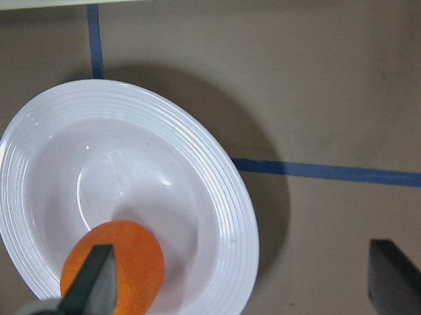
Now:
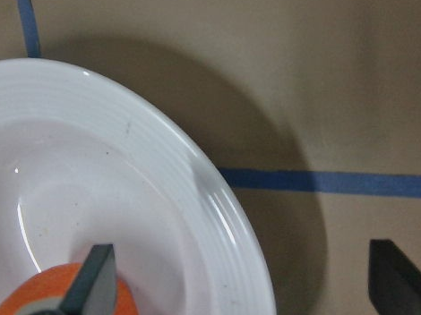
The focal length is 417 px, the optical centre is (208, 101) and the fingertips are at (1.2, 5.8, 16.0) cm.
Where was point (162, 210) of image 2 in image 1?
[184, 184]
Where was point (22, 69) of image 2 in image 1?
[103, 86]
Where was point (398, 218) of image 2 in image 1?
[334, 193]
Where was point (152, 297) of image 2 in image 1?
[172, 244]
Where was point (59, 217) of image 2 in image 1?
[105, 188]
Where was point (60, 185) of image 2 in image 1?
[109, 165]
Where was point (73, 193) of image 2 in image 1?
[118, 171]
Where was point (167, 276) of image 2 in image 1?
[183, 230]
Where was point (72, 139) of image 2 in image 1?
[126, 133]
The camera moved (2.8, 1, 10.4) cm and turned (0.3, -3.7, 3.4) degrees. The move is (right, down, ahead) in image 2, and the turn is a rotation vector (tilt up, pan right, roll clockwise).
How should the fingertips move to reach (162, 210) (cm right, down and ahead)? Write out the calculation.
Same point in image 1: (184, 184)
Lens distortion: small
Corrected for the turn = (184, 184) rotated by (-0.3, 3.7, -3.4) degrees = (216, 187)
Parallax in x = 216 − 162 = 54 px
Pixels from centre = 216 − 208 = 8 px
Depth = (focal length × move right − pixels from centre × move ahead) / parallax = (417 × 2.8 − 8 × 10.4) / 54 = (1167.6 − 83.2) / 54 = 1084.4 / 54 = 20.1 cm
Right of the camera = (x − centre x) × depth / focal length = (162 − 208) × 20.1 / 417 = -2.2 cm
Down from the camera = (y − centre y) × depth / focal length = (210 − 101) × 20.1 / 417 = 5.3 cm
From the fingertips = (right, down, depth) − fingertips = (-2.2, 5.3, 20.1) − (1.2, 5.8, 16.0) = (-3.4, -0.5, 4.1) cm
Would closing now pinch that exact spot? no
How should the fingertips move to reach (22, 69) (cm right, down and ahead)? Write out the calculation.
Same point in image 1: (103, 86)
Lens distortion: small
Corrected for the turn = (103, 86) rotated by (-0.3, 3.7, -3.4) degrees = (131, 94)
Parallax in x = 131 − 22 = 109 px
Pixels from centre = 131 − 208 = -77 px
Depth = (focal length × move right − pixels from centre × move ahead) / parallax = (417 × 2.8 − (-77) × 10.4) / 109 = (1167.6 − (-800.8)) / 109 = 1968.4 / 109 = 18.1 cm
Right of the camera = (x − centre x) × depth / focal length = (22 − 208) × 18.1 / 417 = -8.1 cm
Down from the camera = (y − centre y) × depth / focal length = (69 − 101) × 18.1 / 417 = -1.4 cm
From the fingertips = (right, down, depth) − fingertips = (-8.1, -1.4, 18.1) − (1.2, 5.8, 16.0) = (-9.3, -7.2, 2.1) cm
Would closing now pinch that exact spot? no
